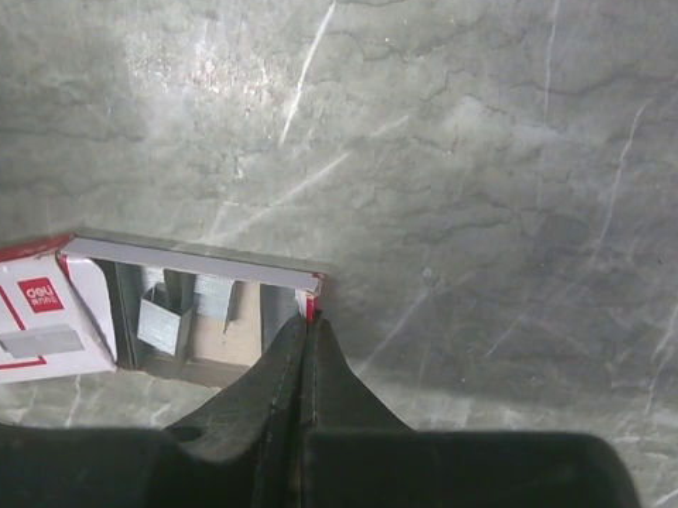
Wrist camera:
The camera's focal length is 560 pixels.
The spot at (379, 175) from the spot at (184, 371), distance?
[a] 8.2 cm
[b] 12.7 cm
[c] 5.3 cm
[a] 8.2 cm
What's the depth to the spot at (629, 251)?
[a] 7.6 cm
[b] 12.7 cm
[b] 12.7 cm
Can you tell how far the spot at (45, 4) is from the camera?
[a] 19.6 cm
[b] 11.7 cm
[b] 11.7 cm
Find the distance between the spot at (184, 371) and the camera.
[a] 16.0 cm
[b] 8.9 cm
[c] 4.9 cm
[a] 16.0 cm
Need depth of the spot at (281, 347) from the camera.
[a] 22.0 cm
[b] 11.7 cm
[b] 11.7 cm
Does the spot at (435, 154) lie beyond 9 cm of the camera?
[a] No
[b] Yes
[b] Yes
